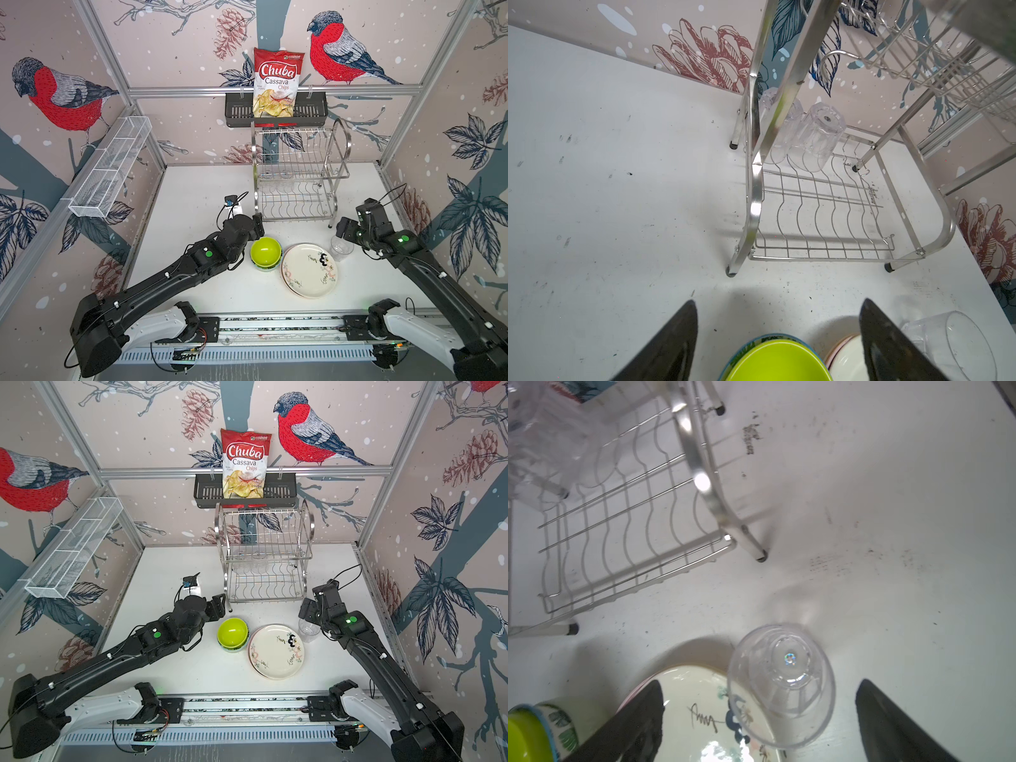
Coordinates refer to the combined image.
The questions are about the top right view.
Which way and how far, horizontally and vertically, to line the fingers up with the lime bowl at (777, 363)? A rough figure will do. 0.00 m right; 0.15 m down
Still short of the lime bowl at (777, 363) after the jaws advance 0.03 m straight ahead? Yes
